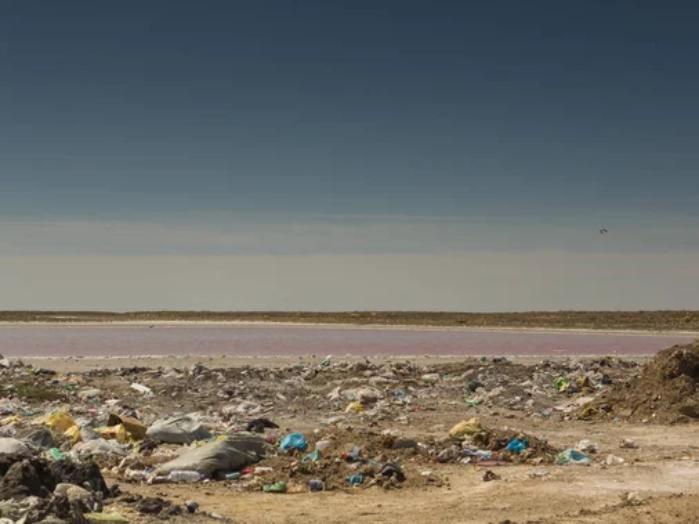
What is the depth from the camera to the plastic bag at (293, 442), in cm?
1043.8
